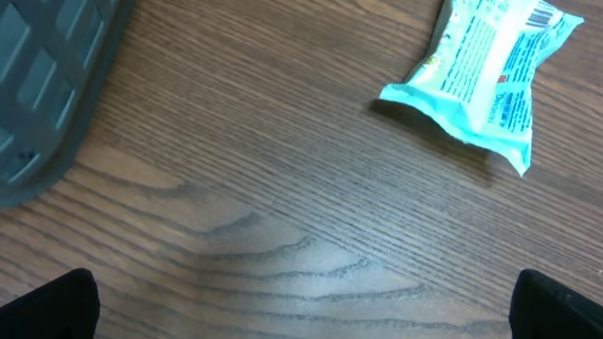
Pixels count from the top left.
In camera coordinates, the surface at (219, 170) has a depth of 21 centimetres.
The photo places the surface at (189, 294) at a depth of 19 centimetres.
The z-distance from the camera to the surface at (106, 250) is 19 centimetres.
